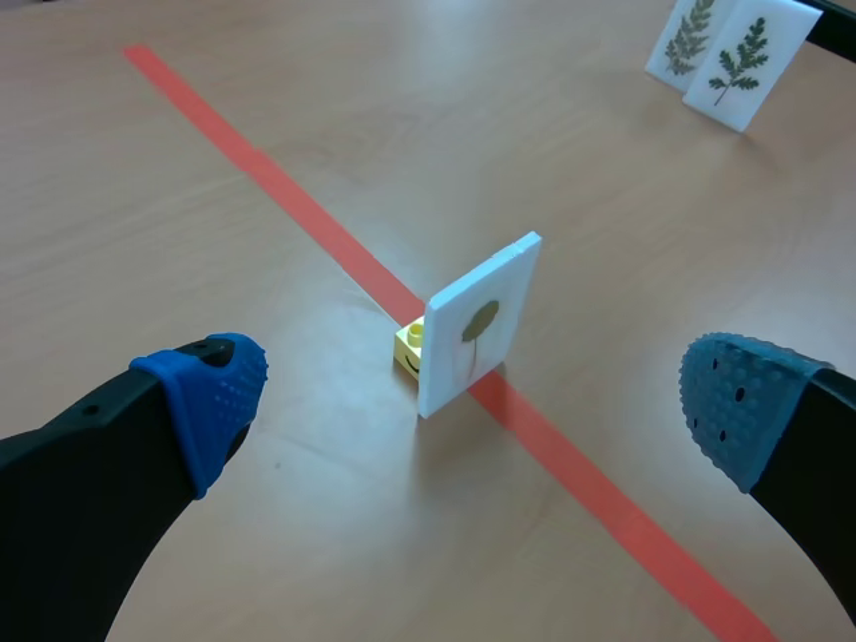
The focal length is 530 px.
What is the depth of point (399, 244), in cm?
31.3
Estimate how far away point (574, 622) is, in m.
0.205
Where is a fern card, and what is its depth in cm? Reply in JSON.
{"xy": [753, 50], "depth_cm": 39.8}
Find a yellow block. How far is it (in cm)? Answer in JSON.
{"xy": [408, 337], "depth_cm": 25.7}
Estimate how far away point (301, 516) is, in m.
0.216
